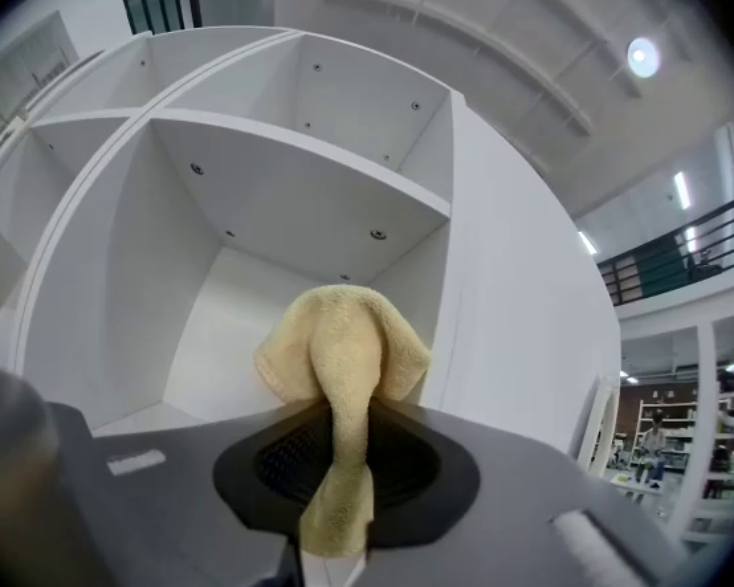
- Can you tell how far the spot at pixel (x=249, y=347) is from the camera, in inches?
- 11.0 inches.
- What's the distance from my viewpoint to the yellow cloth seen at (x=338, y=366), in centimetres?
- 9.9 centimetres.
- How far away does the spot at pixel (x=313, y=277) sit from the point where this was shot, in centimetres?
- 33.0 centimetres.
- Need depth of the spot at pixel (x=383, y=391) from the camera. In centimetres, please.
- 11.0 centimetres.
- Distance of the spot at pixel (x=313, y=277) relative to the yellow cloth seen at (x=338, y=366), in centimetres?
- 25.2 centimetres.
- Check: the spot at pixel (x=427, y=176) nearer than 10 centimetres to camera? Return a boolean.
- False
